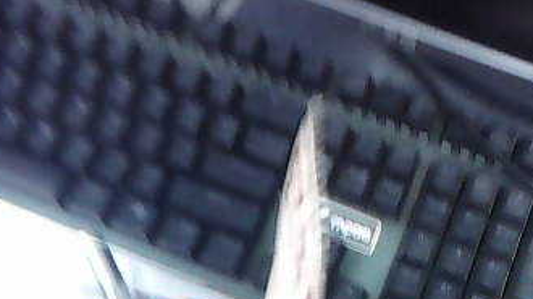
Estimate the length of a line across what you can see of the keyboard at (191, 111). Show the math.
Real size ~ 12.6 cm
Endpoints: (139, 253), (221, 30)
Size in the image = sqrt((221 - 139)**2 + (253 - 30)**2) = 238 px
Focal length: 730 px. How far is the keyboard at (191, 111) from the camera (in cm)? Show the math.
Distance from the camera = focal length * real size / size in the image = 730 * 12.6 / 238 = 38.6 cm
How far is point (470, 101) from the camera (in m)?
0.40
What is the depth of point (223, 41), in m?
0.40
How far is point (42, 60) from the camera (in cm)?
38.7
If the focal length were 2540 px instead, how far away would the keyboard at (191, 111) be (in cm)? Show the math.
Distance from the camera = focal length * real size / size in the image = 2540 * 12.6 / 238 = 134.5 cm
